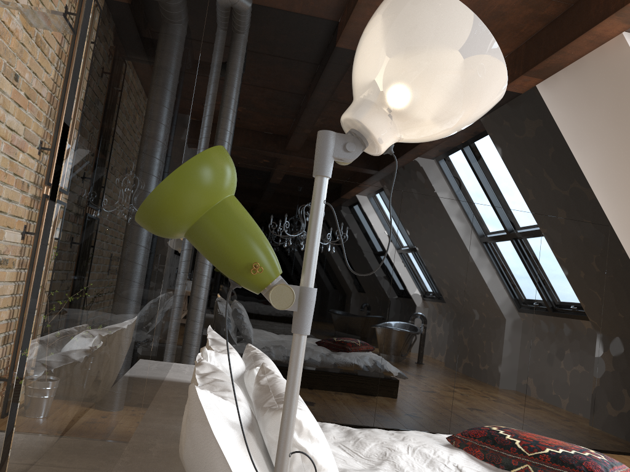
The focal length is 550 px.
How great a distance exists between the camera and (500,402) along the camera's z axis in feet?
15.4

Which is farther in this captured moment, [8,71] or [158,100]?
[8,71]

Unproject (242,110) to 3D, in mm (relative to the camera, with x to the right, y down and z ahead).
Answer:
(-601, -1032, 4496)

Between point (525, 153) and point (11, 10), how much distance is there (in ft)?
13.3

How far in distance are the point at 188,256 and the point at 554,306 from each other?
130 inches

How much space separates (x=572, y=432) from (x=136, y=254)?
15.3ft

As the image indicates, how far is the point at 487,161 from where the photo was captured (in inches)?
190

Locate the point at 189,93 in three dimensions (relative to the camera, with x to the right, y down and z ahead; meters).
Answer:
(-0.46, -0.52, 1.98)

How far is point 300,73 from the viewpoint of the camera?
460 centimetres

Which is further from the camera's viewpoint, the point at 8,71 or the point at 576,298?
the point at 576,298

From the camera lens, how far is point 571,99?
15.2 feet

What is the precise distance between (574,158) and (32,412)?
16.8 feet

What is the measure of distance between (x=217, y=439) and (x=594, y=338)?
15.0ft

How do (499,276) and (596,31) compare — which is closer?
(596,31)

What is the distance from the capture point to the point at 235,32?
14.1ft

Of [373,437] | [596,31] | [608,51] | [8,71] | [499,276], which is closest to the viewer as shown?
[373,437]

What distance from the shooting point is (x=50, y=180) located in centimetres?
356

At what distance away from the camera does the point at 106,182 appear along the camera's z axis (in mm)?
944

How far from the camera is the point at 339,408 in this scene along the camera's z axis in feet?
14.6

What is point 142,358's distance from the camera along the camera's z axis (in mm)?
1806

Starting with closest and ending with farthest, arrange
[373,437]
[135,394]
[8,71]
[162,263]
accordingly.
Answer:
[135,394] < [162,263] < [373,437] < [8,71]

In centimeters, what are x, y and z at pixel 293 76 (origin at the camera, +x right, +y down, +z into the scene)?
(-18, -134, 459)

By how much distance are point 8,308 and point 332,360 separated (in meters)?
2.39
